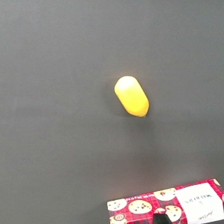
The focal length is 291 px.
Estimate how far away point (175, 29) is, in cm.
55.2
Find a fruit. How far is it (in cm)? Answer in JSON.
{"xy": [131, 96], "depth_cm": 53.8}
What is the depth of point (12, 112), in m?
0.587
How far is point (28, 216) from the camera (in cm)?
63.9
